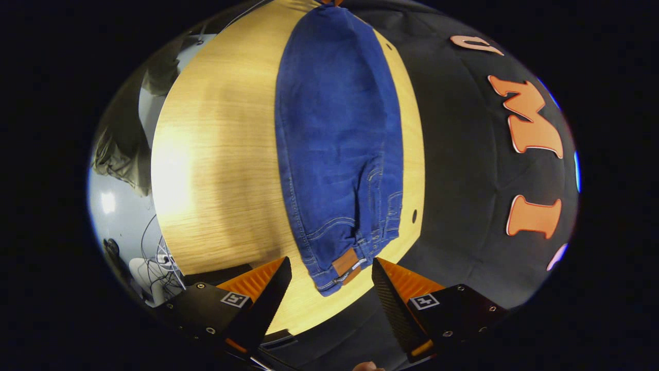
Camera distance of the counter at x=216, y=170? (in inches)
=> Approximately 4.7 in
How far away from the viewer does the surface at x=253, y=248 sit? (in inches)
=> Approximately 5.7 in
quick check: the surface at x=275, y=229 or the surface at x=197, y=139 closer to cam?
=> The surface at x=197, y=139
Depth estimate for the surface at x=264, y=207, please. (in inches)
=> Approximately 6.1 in
